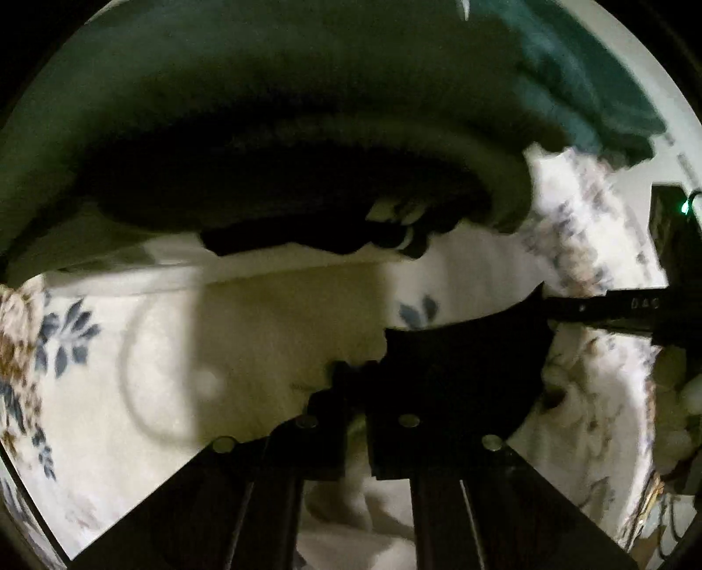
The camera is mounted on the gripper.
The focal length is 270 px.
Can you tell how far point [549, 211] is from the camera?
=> 23.1 centimetres from the camera.
